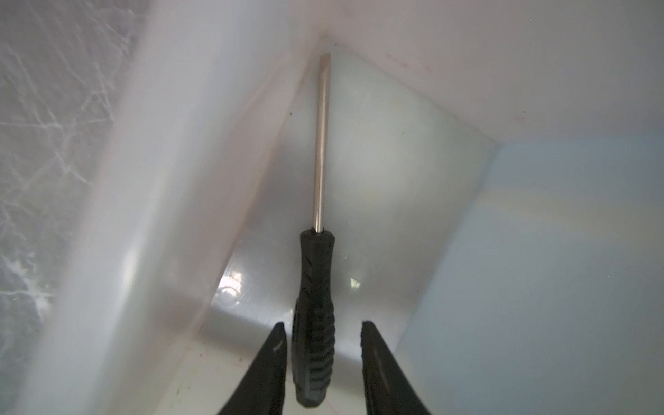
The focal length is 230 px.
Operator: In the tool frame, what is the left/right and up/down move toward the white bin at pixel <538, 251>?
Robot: To center the white bin at pixel <538, 251> on the tool axis, the gripper moves 7.8cm to the right and 3.5cm up.
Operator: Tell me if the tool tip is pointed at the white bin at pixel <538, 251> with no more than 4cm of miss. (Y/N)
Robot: N
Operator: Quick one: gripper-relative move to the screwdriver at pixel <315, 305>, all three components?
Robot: Should be 0.3cm to the left, 0.5cm up and 1.0cm forward.
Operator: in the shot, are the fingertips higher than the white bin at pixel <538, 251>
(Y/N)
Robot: N.
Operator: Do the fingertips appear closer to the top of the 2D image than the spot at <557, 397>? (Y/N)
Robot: Y.
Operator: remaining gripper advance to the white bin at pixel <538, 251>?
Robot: About 0.5cm along the axis.
